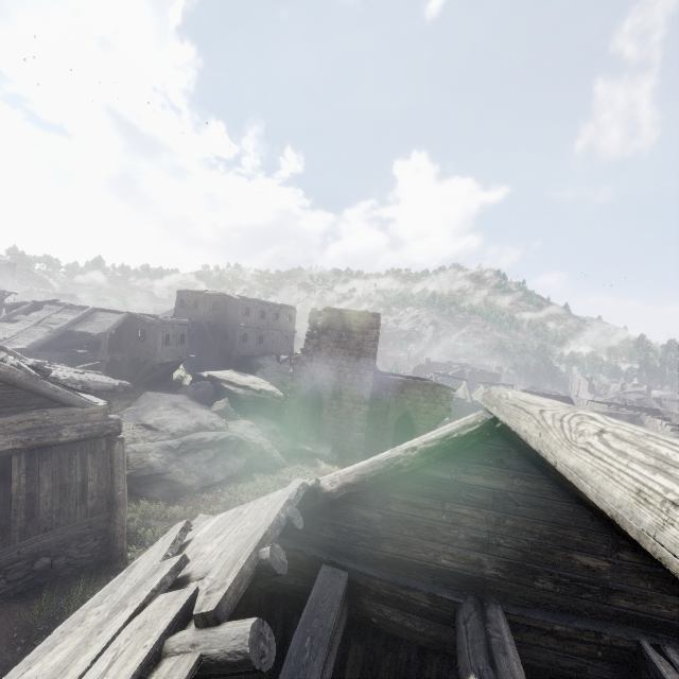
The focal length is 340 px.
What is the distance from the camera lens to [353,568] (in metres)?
4.91

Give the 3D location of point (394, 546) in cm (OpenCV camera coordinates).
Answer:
(80, 304, 498)

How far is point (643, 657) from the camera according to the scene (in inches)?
161

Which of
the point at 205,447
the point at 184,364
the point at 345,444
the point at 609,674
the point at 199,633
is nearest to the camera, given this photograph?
the point at 199,633

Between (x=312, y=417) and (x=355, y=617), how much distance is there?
25.8 meters

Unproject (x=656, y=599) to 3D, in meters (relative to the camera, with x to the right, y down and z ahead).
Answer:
(4.04, 3.33, 4.34)

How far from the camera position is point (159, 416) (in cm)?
1855

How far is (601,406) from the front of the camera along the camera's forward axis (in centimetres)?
3488

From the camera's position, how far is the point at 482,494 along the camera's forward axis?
4797mm

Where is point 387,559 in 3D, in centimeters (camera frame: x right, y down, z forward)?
(71, 323, 498)

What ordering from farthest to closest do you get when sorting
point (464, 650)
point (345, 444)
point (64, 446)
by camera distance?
point (345, 444) > point (64, 446) > point (464, 650)

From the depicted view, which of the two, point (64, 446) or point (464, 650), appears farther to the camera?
point (64, 446)

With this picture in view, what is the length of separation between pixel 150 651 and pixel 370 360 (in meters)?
22.1

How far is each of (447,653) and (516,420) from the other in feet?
12.8

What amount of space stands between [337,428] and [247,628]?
22631 millimetres

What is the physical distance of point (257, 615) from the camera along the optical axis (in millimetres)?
5520

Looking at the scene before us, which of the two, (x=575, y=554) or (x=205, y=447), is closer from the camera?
(x=575, y=554)

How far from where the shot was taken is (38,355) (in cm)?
2033

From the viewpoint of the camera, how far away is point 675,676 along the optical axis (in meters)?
3.74

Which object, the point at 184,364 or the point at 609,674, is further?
the point at 184,364

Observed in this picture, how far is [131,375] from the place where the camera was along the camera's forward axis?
25359 millimetres

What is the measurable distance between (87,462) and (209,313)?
27036 millimetres

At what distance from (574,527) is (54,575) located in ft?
36.2
